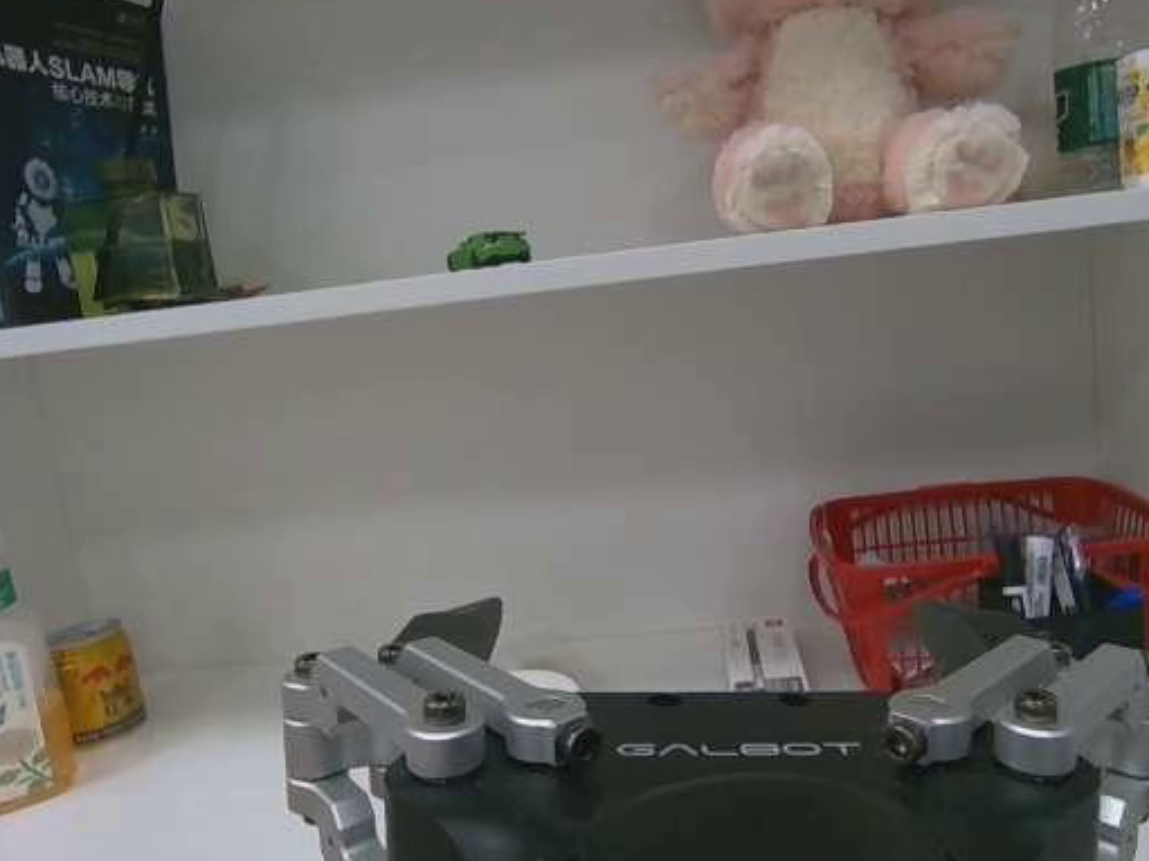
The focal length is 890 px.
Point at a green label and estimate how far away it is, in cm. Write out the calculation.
Position in the image: (1089, 118)
Endpoints: (1084, 64), (1089, 147)
Apparent size = √((1089 − 1084)² + (147 − 64)²) = 83 px
Real size ≈ 5.3 cm
Distance = focal length × real size / apparent size = 890 × 5.3 / 83 = 56.8 cm
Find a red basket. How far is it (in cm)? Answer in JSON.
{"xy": [918, 545], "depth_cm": 77.0}
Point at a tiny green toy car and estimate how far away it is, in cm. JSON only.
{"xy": [493, 248], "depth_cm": 57.7}
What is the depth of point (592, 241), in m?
0.760
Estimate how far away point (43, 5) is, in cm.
65.7
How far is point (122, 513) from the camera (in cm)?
84.8
